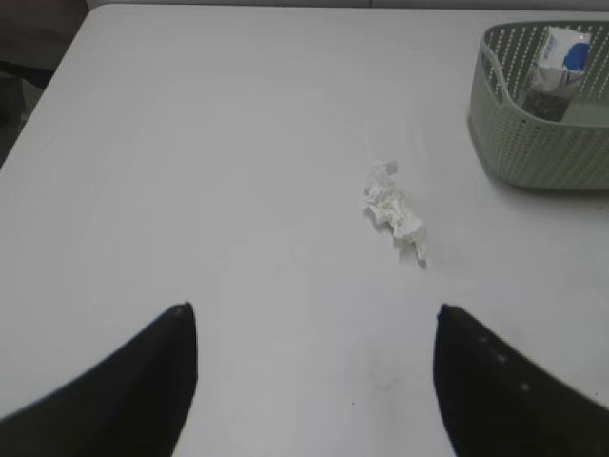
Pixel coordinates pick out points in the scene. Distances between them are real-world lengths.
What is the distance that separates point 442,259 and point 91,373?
0.348 m

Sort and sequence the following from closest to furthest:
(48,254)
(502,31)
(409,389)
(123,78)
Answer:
(409,389) → (48,254) → (502,31) → (123,78)

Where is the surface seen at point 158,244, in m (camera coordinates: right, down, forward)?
(-0.129, 0.025, 0.405)

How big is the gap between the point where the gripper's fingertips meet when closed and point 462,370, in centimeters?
3.7

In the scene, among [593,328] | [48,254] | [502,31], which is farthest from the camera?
[502,31]

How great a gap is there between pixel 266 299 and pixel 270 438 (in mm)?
102

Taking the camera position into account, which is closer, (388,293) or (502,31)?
(388,293)

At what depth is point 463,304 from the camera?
0.373 m

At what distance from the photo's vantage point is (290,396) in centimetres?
32.8

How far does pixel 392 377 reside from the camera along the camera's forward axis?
33.6 centimetres

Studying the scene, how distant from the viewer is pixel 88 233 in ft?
1.347

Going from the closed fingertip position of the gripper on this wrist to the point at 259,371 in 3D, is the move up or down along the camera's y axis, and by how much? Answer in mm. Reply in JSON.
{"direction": "down", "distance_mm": 81}

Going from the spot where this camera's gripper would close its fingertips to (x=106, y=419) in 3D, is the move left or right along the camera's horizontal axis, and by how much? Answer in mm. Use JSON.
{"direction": "left", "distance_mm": 33}

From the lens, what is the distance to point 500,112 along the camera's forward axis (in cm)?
40.3

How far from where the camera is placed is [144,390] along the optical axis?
0.286 ft

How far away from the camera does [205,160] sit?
46.7 cm

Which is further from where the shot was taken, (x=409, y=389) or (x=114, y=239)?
(x=114, y=239)

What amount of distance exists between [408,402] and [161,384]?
10.58 inches

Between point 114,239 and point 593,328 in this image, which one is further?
point 114,239

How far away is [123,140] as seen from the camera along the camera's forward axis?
0.483 metres

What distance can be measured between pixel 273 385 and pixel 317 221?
0.149m

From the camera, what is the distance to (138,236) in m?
0.410

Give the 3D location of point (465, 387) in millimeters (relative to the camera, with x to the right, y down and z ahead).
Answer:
(33, 36, 99)

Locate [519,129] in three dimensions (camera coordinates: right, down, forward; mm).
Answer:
(175, -70, 388)

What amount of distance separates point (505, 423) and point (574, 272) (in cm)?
36.3

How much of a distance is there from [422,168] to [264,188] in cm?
15.8

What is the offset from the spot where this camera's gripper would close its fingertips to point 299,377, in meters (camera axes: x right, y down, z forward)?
(-0.008, 0.084, 0.215)
